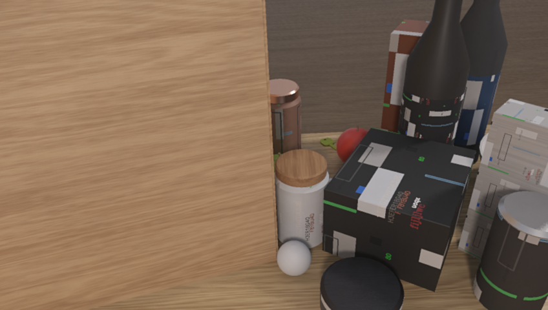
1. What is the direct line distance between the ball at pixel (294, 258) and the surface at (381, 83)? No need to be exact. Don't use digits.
Two hundred thirty-nine centimetres
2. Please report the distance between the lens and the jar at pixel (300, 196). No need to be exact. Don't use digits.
Forty-eight centimetres
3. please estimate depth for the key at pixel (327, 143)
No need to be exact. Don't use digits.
Seventy-four centimetres
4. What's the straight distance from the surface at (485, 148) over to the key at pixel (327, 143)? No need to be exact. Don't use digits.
Thirty-two centimetres
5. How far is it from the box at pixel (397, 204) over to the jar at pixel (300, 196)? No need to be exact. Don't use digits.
Ten centimetres
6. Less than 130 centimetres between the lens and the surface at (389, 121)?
Yes
